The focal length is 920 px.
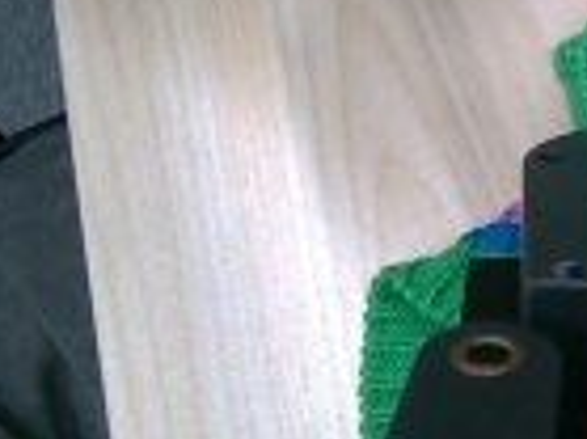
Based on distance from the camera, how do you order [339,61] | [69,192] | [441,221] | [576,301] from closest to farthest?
[576,301]
[441,221]
[339,61]
[69,192]

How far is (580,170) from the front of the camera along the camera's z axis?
0.09 meters

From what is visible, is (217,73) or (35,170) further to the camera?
(35,170)

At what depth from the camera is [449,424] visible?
62 mm

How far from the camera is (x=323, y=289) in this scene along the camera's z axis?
186 millimetres

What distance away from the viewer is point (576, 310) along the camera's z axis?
7.2cm

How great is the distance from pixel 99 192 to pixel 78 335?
11.6 cm

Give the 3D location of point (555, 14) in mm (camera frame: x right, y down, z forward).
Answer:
(53, -42, 181)

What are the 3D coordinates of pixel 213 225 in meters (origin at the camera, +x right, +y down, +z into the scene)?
(-0.015, 0.001, 0.202)

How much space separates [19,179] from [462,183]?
21.6cm

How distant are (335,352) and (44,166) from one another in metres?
0.20

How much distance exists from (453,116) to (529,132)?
17mm

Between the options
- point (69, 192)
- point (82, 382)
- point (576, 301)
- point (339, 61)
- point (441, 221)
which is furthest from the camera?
point (69, 192)

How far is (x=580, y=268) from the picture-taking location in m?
0.07

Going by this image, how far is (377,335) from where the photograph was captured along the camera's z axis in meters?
0.17

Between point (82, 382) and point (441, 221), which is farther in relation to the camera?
point (82, 382)

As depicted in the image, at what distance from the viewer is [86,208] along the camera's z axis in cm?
21.8

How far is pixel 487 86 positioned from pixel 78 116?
0.10 m

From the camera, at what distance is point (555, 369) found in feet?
0.22

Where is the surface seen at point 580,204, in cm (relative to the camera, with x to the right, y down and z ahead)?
(2.7, -0.1, 8.5)

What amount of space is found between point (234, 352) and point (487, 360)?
0.12 metres

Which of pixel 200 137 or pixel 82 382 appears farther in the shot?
pixel 82 382

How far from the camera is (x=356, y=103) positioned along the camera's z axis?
0.20 metres
